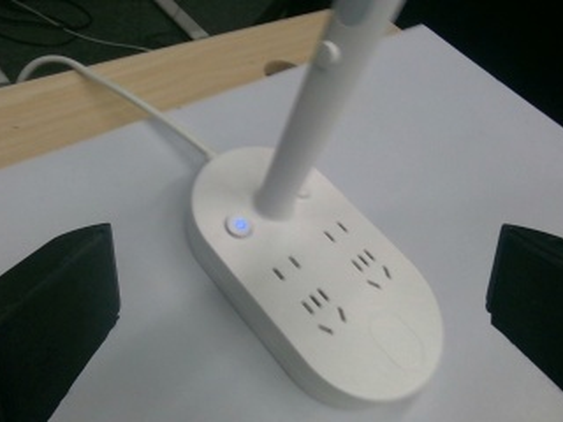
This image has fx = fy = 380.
distance from point (416, 299) to the stem @ (308, 113) is roughly 131mm
The distance between the lens and the stem @ (308, 113) is 169mm.
Out of point (347, 354) and point (416, 299), the one further from the camera is point (416, 299).
For point (340, 268) versus point (451, 153), closer to the camera is point (340, 268).
The z-distance from the camera to point (226, 378) is 204mm.
